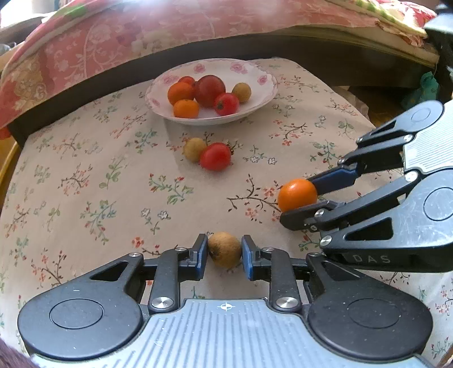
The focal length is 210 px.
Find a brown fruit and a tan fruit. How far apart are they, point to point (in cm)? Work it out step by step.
Brown fruit: pixel (224, 252), depth ≈ 13.9 cm
Tan fruit: pixel (194, 149), depth ≈ 20.9 cm
Gap in the image plane ≈ 8.9 cm
Depth gap = 20.9 − 13.9 = 7.0 cm
Total distance = √(gap in the image plane² + depth gap²) = √(8.9² + 7.0²) = 11.3 cm
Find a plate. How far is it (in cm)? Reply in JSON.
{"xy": [263, 76], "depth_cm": 27.8}
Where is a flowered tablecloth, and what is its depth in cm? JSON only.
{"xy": [85, 198], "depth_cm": 19.9}
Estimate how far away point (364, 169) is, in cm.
13.7
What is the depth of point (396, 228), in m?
0.066
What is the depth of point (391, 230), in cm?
7.0
